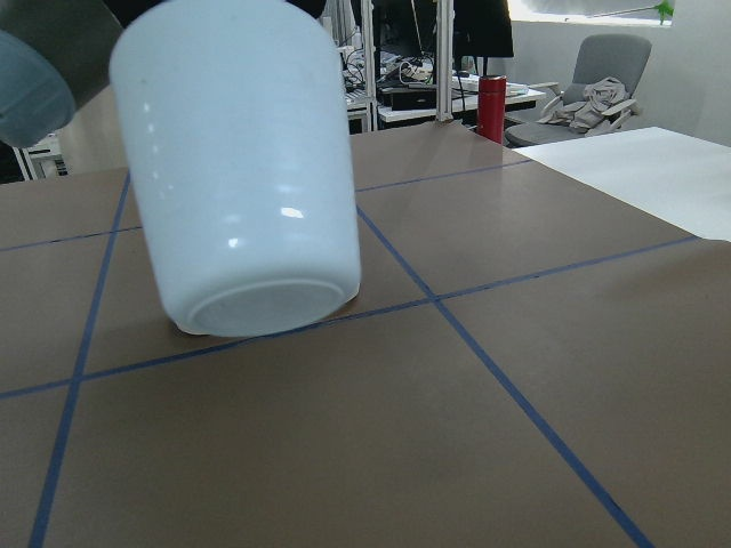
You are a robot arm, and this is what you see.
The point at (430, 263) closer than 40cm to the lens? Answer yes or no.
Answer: no
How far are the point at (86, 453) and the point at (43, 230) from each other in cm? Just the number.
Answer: 59.6
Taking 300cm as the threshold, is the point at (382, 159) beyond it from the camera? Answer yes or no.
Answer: no
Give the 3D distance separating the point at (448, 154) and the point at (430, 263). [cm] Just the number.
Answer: 49.7
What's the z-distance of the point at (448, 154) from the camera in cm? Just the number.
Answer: 113.8
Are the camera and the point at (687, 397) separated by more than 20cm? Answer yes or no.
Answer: yes
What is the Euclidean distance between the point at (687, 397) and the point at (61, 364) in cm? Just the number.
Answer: 61.8
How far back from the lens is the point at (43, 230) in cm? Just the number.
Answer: 90.4
